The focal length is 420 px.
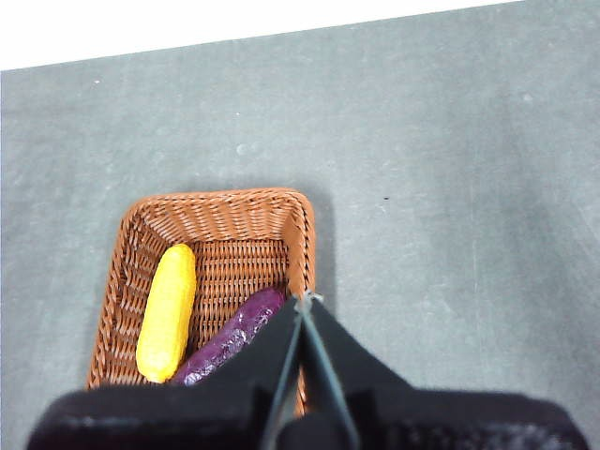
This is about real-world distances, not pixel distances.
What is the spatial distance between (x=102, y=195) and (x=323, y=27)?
37.0cm

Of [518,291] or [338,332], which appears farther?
[518,291]

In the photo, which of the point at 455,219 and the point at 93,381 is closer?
the point at 93,381

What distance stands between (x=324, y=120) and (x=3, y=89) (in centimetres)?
46.2

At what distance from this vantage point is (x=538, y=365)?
390 millimetres

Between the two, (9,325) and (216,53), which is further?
(216,53)

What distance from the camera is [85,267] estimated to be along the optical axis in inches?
18.42

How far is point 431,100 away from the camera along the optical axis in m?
0.527

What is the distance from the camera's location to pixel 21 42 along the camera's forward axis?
57.4 centimetres

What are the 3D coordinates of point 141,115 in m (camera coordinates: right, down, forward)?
(-0.218, -0.142, 0.556)

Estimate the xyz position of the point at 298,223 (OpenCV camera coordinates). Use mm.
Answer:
(-9, 0, 409)

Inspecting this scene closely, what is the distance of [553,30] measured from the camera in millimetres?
558

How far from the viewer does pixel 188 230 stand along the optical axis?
446 mm

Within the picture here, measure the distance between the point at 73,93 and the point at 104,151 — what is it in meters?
0.120

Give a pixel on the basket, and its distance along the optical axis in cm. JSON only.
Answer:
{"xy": [303, 234], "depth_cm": 39.7}

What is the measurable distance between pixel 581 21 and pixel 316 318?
0.651 meters

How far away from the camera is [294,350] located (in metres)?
0.101

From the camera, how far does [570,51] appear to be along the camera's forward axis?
1.774 feet
